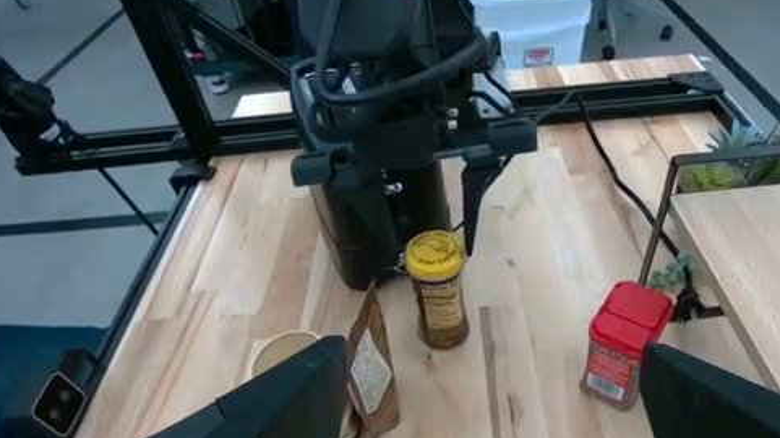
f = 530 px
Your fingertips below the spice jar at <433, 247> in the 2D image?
Yes.
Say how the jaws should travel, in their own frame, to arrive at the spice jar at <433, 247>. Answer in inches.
0.9 in left, then 2.9 in down, then 12.2 in forward.
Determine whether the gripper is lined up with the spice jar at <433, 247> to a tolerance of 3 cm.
No.
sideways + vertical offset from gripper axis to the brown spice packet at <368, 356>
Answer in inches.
2.7 in left, then 5.3 in down.
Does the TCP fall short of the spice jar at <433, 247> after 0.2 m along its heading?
Yes.
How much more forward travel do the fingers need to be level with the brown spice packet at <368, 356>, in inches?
9.4 in.
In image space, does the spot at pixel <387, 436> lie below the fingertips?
Yes.
